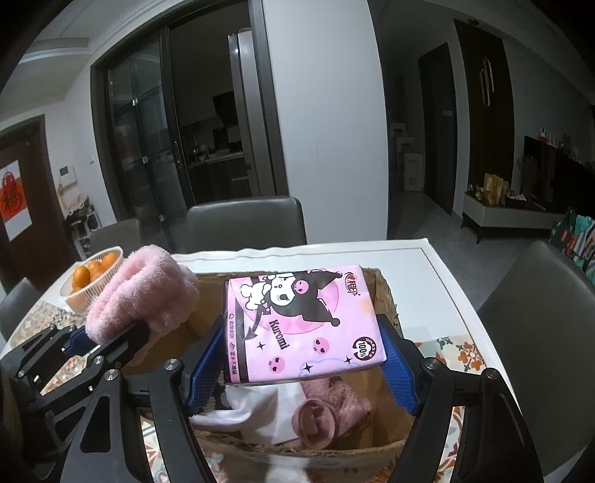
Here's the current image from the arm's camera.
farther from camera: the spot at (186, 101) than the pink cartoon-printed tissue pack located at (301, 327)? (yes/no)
Yes.
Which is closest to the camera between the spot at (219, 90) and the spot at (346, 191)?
The spot at (346, 191).
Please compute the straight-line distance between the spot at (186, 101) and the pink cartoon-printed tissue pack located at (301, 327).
Around 13.1 ft.
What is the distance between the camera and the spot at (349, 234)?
Around 4.6 ft.
